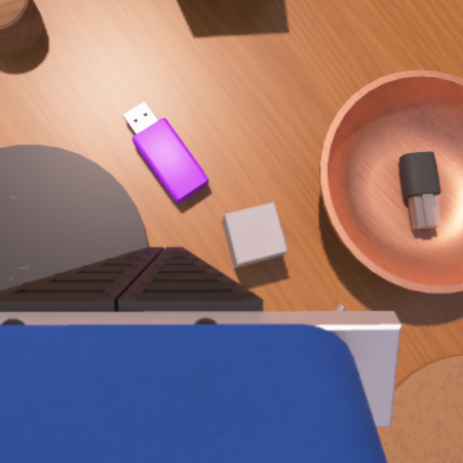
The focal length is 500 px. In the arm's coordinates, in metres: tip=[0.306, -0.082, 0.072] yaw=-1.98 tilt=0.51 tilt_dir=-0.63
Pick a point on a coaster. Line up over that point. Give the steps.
Coaster: pixel (23, 222)
Going straight down, the gripper lands at: (176, 274)
Error right in the image ≈ -0.066 m
Error up in the image ≈ 0.022 m
Image right, in the arm's axes = (cos(yaw), sin(yaw)) = (cos(-1.98), sin(-1.98)) = (-0.398, -0.917)
Image up, in the arm's axes = (-sin(yaw), cos(yaw)) = (0.917, -0.398)
Move = error right × image right + error up × image up = -0.066 × (-0.398, -0.917) + 0.022 × (0.917, -0.398) = (0.046, 0.052) m
New position = tip + move = (0.306, -0.082) + (0.046, 0.052) = (0.352, -0.030) m
Distance to move = √(0.046² + 0.052²) = 0.069 m
Lined up before the move (within 0.02 m)? 0.069 ≥ 0.02, so no
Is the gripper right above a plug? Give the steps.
Plug: pixel (165, 153)
Going straight down, the gripper lands at: (176, 274)
Error right in the image ≈ -0.006 m
Error up in the image ≈ 0.053 m
Image right, in the arm's axes = (cos(yaw), sin(yaw)) = (cos(-1.98), sin(-1.98)) = (-0.398, -0.917)
Image up, in the arm's axes = (-sin(yaw), cos(yaw)) = (0.917, -0.398)
Move = error right × image right + error up × image up = -0.006 × (-0.398, -0.917) + 0.053 × (0.917, -0.398) = (0.051, -0.016) m
New position = tip + move = (0.306, -0.082) + (0.051, -0.016) = (0.357, -0.098) m
Distance to move = √(0.051² + (-0.016)²) = 0.053 m
Lined up (within 0.02 m)? 0.053 ≥ 0.02, so no
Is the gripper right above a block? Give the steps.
Block: pixel (254, 234)
Going straight down, the gripper lands at: (176, 274)
Error right in the image ≈ 0.033 m
Error up in the image ≈ 0.015 m
Image right, in the arm's axes = (cos(yaw), sin(yaw)) = (cos(-1.98), sin(-1.98)) = (-0.398, -0.917)
Image up, in the arm's axes = (-sin(yaw), cos(yaw)) = (0.917, -0.398)
Move = error right × image right + error up × image up = 0.033 × (-0.398, -0.917) + 0.015 × (0.917, -0.398) = (0.001, -0.036) m
New position = tip + move = (0.306, -0.082) + (0.001, -0.036) = (0.307, -0.118) m
Distance to move = √(0.001² + (-0.036)²) = 0.036 m
Lined up (within 0.02 m)? 0.036 ≥ 0.02, so no
